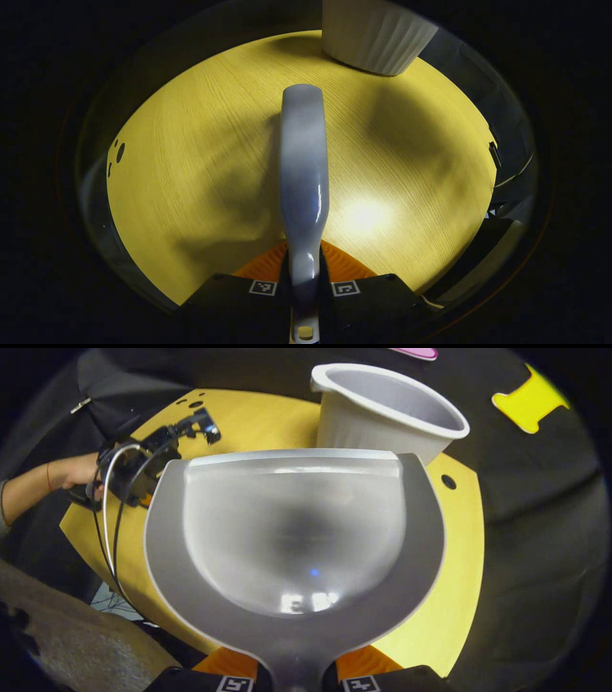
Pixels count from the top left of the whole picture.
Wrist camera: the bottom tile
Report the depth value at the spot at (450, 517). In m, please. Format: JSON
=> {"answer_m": 0.31}
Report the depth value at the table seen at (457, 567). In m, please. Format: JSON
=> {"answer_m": 0.26}
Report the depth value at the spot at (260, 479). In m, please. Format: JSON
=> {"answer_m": 0.14}
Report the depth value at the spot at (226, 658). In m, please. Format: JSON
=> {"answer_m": 0.08}
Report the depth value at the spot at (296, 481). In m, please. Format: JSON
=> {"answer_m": 0.14}
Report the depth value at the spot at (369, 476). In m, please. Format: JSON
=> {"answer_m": 0.14}
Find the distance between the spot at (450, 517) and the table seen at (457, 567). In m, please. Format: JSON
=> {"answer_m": 0.10}
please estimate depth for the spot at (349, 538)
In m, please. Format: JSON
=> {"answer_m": 0.14}
